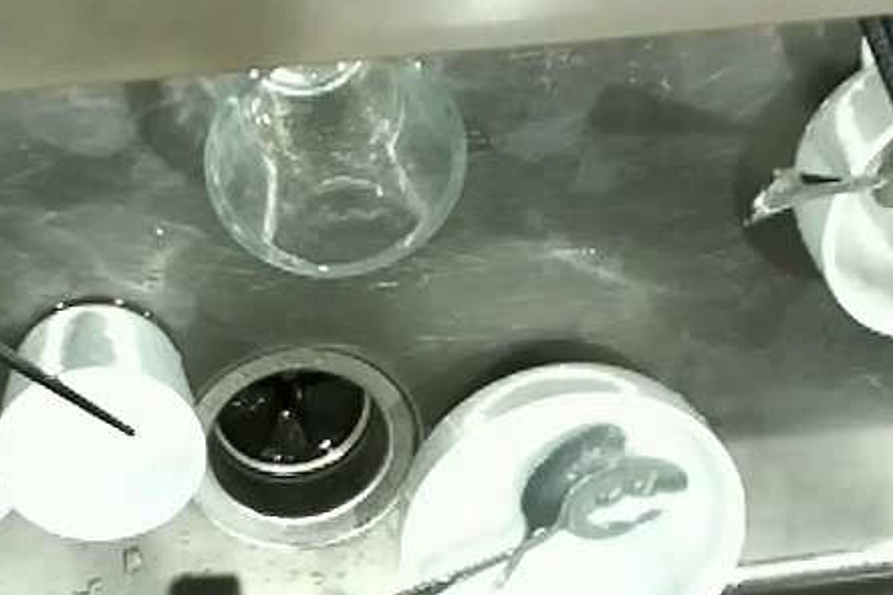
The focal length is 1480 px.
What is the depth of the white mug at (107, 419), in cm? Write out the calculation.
True span ≈ 10.1 cm
Endpoints: (56, 535), (152, 322)
Span in the image = √((152 - 56)² + (535 - 322)²) = 234 px
Distance = focal length · true span / span in the image = 1480 · 10.1 / 234 = 63.9 cm
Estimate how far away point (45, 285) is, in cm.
64.7
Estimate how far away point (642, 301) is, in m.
0.69
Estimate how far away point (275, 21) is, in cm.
39.3
